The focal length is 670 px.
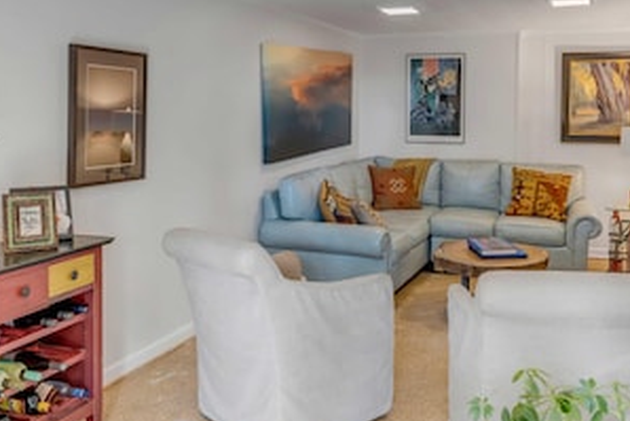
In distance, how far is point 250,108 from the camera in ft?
15.6

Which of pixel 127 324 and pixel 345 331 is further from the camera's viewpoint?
pixel 127 324

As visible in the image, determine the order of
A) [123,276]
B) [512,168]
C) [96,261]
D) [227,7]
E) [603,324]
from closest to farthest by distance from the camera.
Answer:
[603,324]
[96,261]
[123,276]
[227,7]
[512,168]

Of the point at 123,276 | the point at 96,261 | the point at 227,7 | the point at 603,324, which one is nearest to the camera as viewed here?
the point at 603,324

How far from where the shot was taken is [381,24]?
597cm

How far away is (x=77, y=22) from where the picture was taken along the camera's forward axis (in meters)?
3.21

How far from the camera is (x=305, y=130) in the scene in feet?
18.4

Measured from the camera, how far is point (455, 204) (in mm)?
6363

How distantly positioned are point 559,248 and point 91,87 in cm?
377

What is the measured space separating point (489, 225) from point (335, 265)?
155 cm

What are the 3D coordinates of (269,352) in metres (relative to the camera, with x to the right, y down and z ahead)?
(-0.18, 0.56, 2.81)

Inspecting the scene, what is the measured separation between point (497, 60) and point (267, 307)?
463cm

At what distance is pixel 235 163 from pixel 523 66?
3334 mm

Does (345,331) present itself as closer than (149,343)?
Yes

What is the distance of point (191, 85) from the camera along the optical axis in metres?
4.08

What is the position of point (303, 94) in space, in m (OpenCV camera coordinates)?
(-0.09, -0.99, 5.53)

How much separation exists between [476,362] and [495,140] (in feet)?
15.0

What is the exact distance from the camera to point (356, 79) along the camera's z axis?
690 cm

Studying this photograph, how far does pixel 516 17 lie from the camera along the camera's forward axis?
17.8ft

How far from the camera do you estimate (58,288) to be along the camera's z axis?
2.73 meters

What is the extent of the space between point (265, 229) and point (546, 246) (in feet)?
7.45

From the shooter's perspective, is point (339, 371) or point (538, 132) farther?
point (538, 132)

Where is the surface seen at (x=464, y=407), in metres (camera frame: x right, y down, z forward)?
(0.56, 0.72, 2.59)
